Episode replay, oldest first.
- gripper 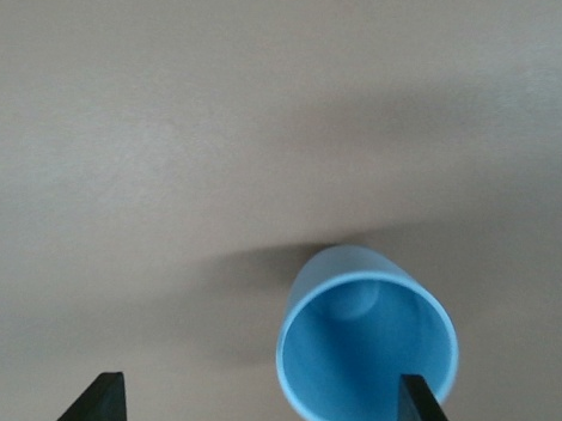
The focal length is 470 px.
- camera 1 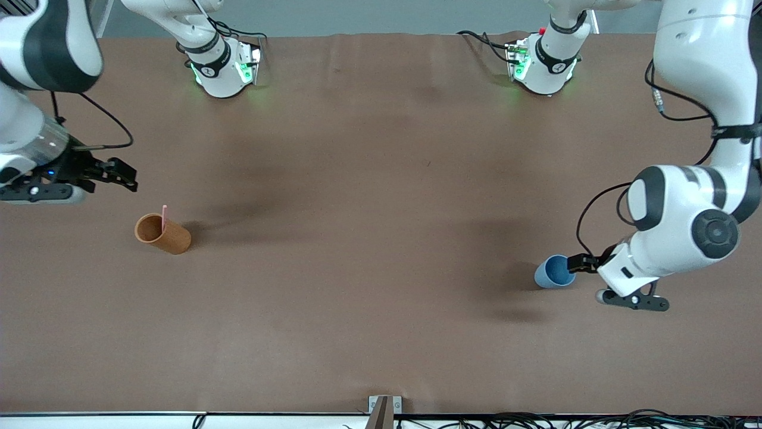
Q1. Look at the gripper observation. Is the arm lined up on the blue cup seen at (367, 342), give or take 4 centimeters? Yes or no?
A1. No.

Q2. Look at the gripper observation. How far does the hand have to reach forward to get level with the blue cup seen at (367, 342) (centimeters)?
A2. 10.6

